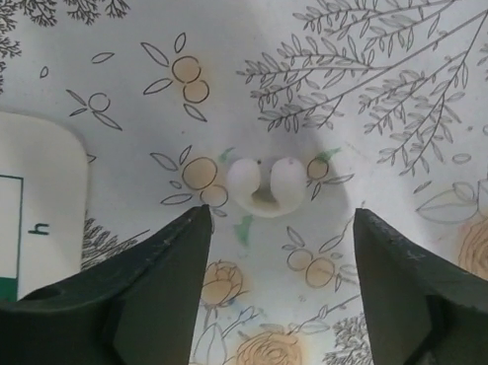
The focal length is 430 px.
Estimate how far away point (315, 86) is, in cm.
15.2
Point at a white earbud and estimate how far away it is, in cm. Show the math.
Pixel: (288, 177)
Endpoints: (227, 189), (304, 187)
Span in pixels = √((304 - 227)² + (189 - 187)²) = 77 px
Real span ≈ 2.8 cm
Depth = focal length × real span / span in pixels = 430 × 2.8 / 77 = 15.6 cm
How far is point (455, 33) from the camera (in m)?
0.155
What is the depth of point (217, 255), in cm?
16.0
